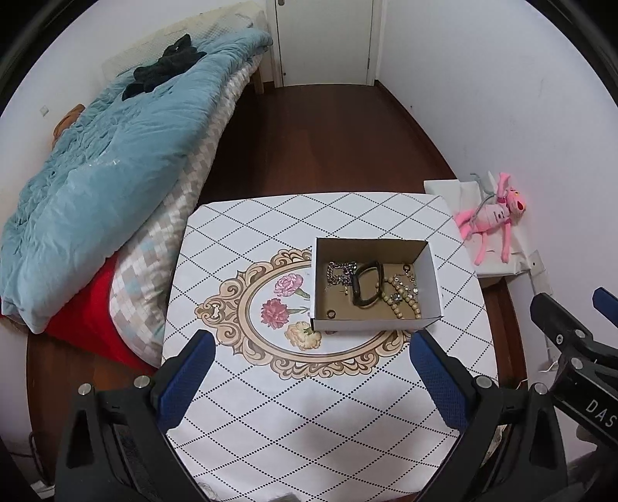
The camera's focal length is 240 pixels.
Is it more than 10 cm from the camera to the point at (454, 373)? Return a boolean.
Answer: false
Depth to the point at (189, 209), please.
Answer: 49.6 cm
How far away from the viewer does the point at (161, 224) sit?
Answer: 42.9 cm
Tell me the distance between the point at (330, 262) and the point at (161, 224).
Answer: 36.1 cm
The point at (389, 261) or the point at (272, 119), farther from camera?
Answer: the point at (272, 119)
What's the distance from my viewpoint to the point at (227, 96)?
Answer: 77.0 cm
